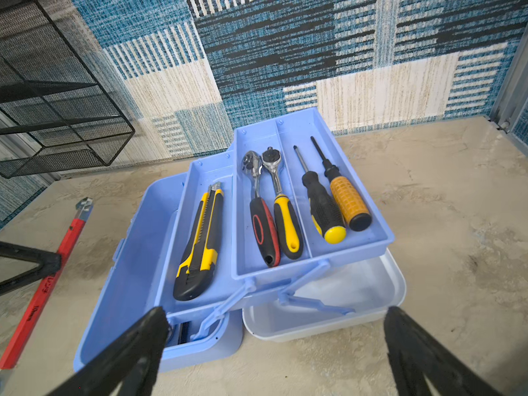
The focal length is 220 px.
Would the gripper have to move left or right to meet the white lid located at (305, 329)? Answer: right
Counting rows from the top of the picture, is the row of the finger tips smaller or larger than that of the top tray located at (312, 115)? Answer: larger
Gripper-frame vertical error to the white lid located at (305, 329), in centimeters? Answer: 10.5 cm down
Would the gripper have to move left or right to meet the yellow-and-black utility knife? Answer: left
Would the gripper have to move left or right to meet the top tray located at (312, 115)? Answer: right
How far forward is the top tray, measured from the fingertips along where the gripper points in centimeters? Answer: 28.2 cm
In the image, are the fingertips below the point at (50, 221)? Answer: yes
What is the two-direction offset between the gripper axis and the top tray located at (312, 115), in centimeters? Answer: 5.9 cm right and 3.8 cm up
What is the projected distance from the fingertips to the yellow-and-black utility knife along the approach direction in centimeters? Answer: 14.2 cm
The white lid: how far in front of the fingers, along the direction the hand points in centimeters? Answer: 6.8 cm
